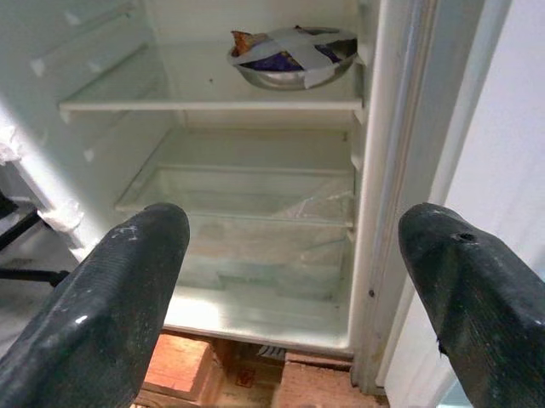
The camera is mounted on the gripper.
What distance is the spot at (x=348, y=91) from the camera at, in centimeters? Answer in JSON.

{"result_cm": 38.5}

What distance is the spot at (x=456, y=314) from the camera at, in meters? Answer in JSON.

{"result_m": 0.074}

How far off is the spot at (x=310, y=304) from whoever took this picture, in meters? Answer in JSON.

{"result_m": 0.632}

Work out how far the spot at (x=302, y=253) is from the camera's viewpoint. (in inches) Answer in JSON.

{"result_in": 21.7}

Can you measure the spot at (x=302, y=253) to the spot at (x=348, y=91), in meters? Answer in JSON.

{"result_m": 0.266}

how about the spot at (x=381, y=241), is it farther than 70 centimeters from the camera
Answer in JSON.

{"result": false}

